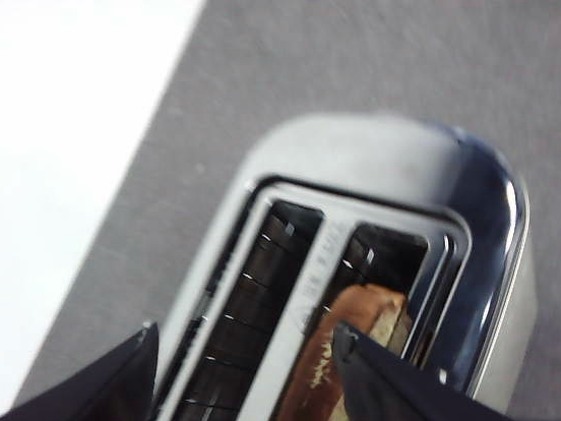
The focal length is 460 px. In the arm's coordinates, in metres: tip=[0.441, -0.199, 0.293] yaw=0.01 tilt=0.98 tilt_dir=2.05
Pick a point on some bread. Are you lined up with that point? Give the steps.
Bread: at (322, 406)
Where the gripper would land if lowered straight down: (325, 381)
Error right in the picture ≈ -0.003 m
Error up in the picture ≈ -0.007 m
Picture right, in the arm's axes = (cos(yaw), sin(yaw)) = (cos(0.01), sin(0.01)) = (1.000, 0.010)
Picture up, in the arm's axes = (-sin(yaw), cos(yaw)) = (-0.010, 1.000)
Move = error right · picture right + error up · picture up = -0.003 · (1.000, 0.010) + (-0.007) · (-0.010, 1.000) = (-0.003, -0.007) m
Goal = tip + move = (0.441, -0.199) + (-0.003, -0.007) = (0.438, -0.206) m
Length of the move = √((-0.003)² + (-0.007)²) = 0.008 m
Lined up (within 0.02 m)? 0.008 < 0.02, so yes
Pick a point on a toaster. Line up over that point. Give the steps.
Toaster: at (483, 215)
Where the gripper would land if lowered straight down: (325, 381)
Error right in the picture ≈ 0.056 m
Error up in the picture ≈ 0.071 m
Picture right, in the arm's axes = (cos(yaw), sin(yaw)) = (cos(0.01), sin(0.01)) = (1.000, 0.010)
Picture up, in the arm's axes = (-sin(yaw), cos(yaw)) = (-0.010, 1.000)
Move = error right · picture right + error up · picture up = 0.056 · (1.000, 0.010) + 0.071 · (-0.010, 1.000) = (0.055, 0.072) m
Goal = tip + move = (0.441, -0.199) + (0.055, 0.072) = (0.496, -0.127) m
Length of the move = √(0.055² + 0.072²) = 0.091 m
Lined up already (within 0.02 m)? 0.091 ≥ 0.02, so no
